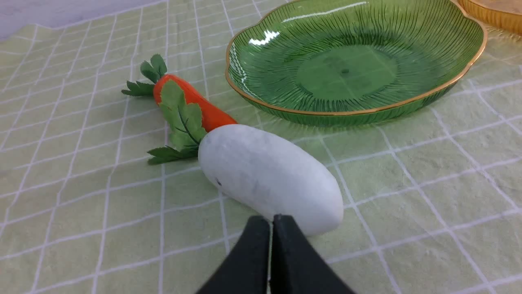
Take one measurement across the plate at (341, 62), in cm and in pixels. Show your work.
Real size ≈ 22.4 cm
Opposite edges: (226, 63), (472, 63)
Size in pixels = 472 - 226 = 246 px
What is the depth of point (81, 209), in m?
0.312
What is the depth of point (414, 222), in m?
0.245
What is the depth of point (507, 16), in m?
0.359
